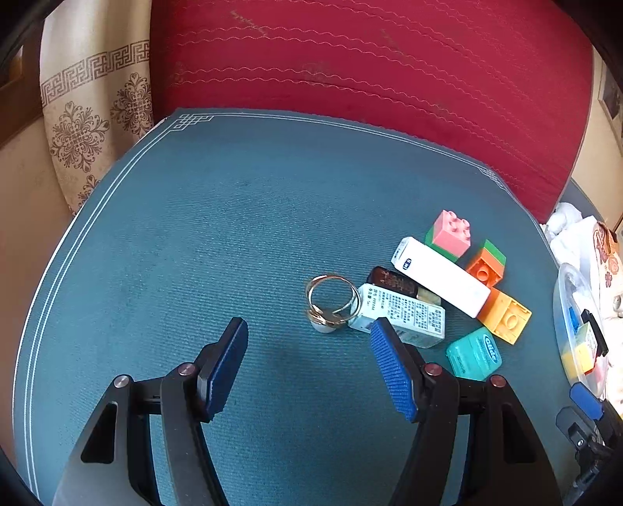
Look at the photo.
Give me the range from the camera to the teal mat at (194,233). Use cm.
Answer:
~18.5 cm
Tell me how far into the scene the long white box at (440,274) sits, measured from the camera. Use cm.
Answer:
~14.6 cm
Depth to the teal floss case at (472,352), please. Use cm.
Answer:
~13.6 cm
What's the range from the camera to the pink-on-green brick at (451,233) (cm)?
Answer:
~17.9 cm
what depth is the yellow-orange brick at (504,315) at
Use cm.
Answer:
~13.8 cm
